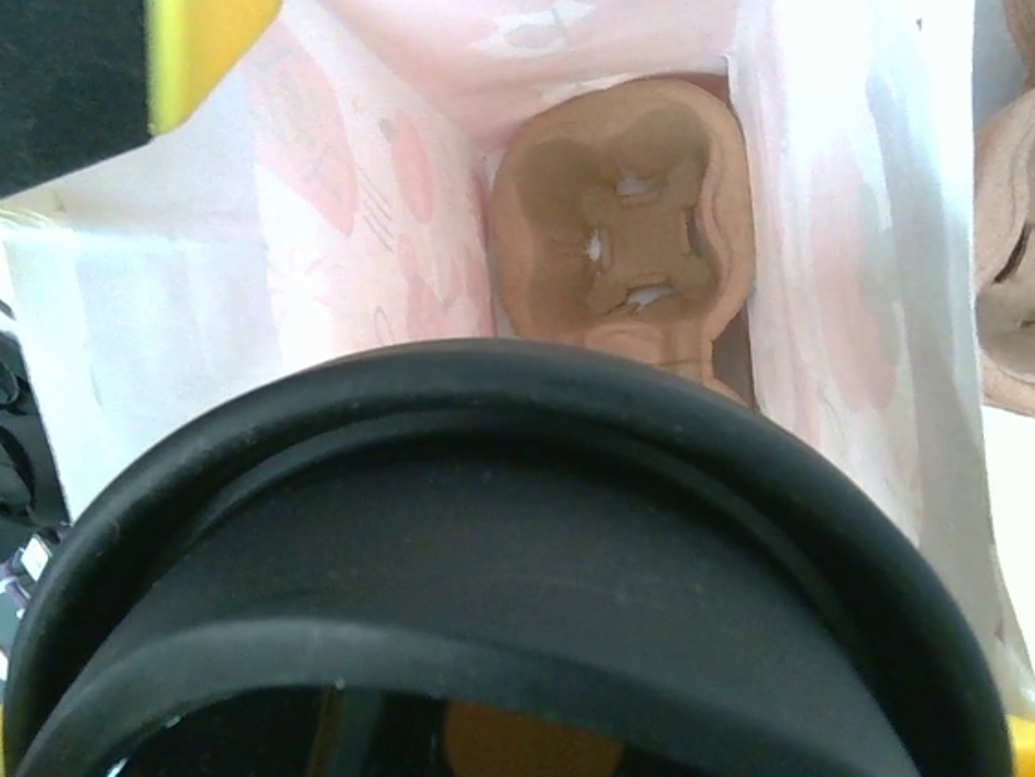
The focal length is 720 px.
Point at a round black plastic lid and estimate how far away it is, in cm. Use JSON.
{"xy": [490, 546], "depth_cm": 4.8}
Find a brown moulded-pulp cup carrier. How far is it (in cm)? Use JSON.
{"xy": [619, 234], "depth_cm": 29.6}
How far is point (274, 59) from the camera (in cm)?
16.1
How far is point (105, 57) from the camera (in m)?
0.086
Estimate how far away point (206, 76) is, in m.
0.097
